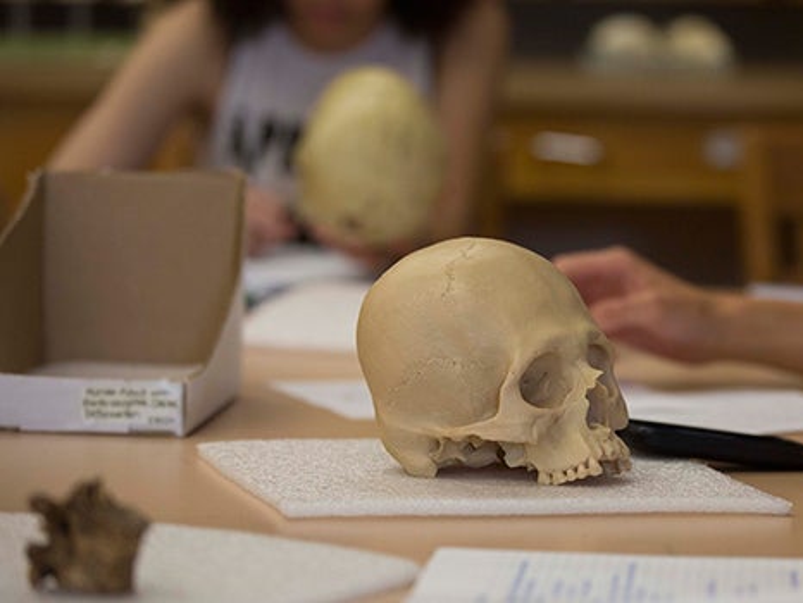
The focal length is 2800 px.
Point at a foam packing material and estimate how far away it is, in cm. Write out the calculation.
Position in the image: (467, 490)
Opposite edges: (199, 448), (788, 505)
Span in the image = sqrt((788 - 199)**2 + (505 - 448)**2) = 592 px
Real span ~ 35.5 cm
Depth = focal length * real span / span in the image = 2800 * 35.5 / 592 = 167.9 cm
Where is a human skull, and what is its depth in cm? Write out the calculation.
Position in the image: (488, 366)
Opposite edges: (371, 290), (626, 452)
Span in the image = sqrt((626 - 371)**2 + (452 - 290)**2) = 302 px
Real span ~ 18.2 cm
Depth = focal length * real span / span in the image = 2800 * 18.2 / 302 = 168.7 cm
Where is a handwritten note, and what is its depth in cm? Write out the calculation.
Position in the image: (133, 404)
Opposite edges: (81, 402), (181, 405)
Span in the image = sqrt((181 - 81)**2 + (405 - 402)**2) = 100 px
Real span ~ 6.6 cm
Depth = focal length * real span / span in the image = 2800 * 6.6 / 100 = 184.8 cm
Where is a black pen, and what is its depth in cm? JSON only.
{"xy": [719, 447], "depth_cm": 175.6}
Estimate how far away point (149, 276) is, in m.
2.046
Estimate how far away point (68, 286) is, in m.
2.046
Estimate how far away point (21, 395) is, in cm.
185.6
